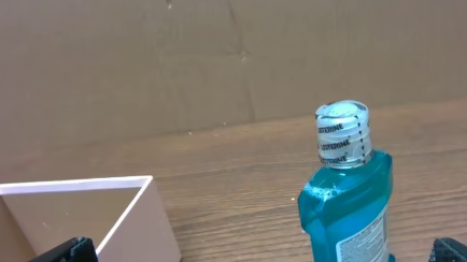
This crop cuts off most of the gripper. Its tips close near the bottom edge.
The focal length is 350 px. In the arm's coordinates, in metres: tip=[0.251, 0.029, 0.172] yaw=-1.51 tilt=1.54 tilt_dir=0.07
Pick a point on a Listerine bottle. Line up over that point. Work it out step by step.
Listerine bottle: pixel (348, 190)
Going straight down, the gripper lands: below the picture
Error right in the picture: about 0.042 m
Error up in the picture: about 0.098 m
Picture right, in the arm's axes = (cos(yaw), sin(yaw)) = (cos(-1.51), sin(-1.51)) = (0.061, -0.998)
Picture up, in the arm's axes = (-sin(yaw), cos(yaw)) = (0.998, 0.061)
Move = error right * picture right + error up * picture up = 0.042 * (0.061, -0.998) + 0.098 * (0.998, 0.061) = (0.100, -0.036) m
Goal = tip + move = (0.251, 0.029) + (0.100, -0.036) = (0.351, -0.007) m
Distance to move = sqrt(0.100^2 + (-0.036)^2) = 0.106 m
Lined up before the move (within 0.02 m)? 0.106 >= 0.02, so no
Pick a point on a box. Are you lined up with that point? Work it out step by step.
Box: pixel (22, 217)
Going straight down, the gripper lands: below the picture
Error right in the picture: about -0.287 m
Error up in the picture: about 0.223 m
Picture right, in the arm's axes = (cos(yaw), sin(yaw)) = (cos(-1.51), sin(-1.51)) = (0.061, -0.998)
Picture up, in the arm's axes = (-sin(yaw), cos(yaw)) = (0.998, 0.061)
Move = error right * picture right + error up * picture up = -0.287 * (0.061, -0.998) + 0.223 * (0.998, 0.061) = (0.205, 0.300) m
Goal = tip + move = (0.251, 0.029) + (0.205, 0.300) = (0.456, 0.329) m
Distance to move = sqrt(0.205^2 + 0.300^2) = 0.363 m
Lined up (within 0.02 m)? 0.363 >= 0.02, so no
